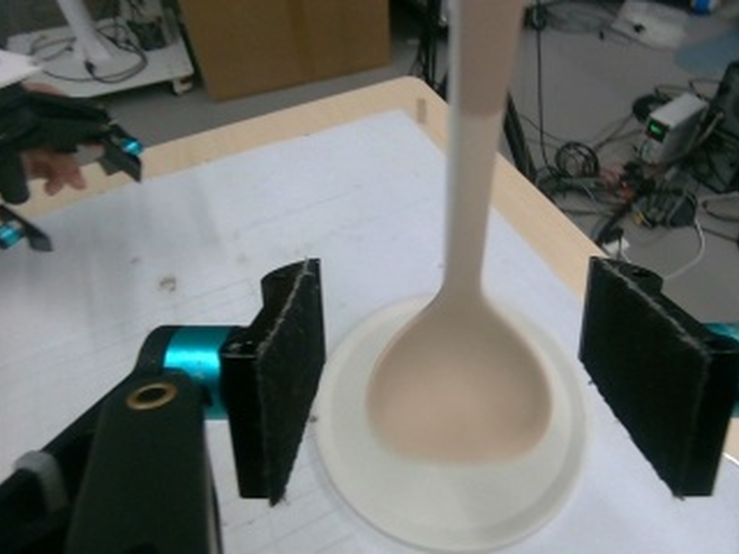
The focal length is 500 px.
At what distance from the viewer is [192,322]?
465mm

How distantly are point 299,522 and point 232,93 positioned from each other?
187.6cm

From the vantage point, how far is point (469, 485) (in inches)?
13.37

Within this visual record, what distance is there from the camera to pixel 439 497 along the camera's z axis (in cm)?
33.6

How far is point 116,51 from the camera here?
206.9 cm

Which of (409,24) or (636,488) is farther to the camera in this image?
(409,24)

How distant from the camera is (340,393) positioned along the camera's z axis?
15.51 inches

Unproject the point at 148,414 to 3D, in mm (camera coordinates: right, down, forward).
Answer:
(-27, 17, 64)

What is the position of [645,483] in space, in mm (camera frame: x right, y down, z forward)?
(194, 145, 339)

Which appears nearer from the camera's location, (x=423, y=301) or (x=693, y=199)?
(x=423, y=301)

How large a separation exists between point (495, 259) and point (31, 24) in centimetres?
263.4

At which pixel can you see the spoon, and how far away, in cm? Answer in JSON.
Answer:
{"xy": [467, 382], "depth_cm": 23.1}

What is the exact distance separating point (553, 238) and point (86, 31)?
6.933 ft

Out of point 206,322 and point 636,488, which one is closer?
point 636,488

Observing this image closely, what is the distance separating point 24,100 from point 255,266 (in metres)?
0.23

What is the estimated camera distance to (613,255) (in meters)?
1.33

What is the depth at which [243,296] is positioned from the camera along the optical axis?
0.48 meters

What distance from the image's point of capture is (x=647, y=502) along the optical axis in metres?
0.33
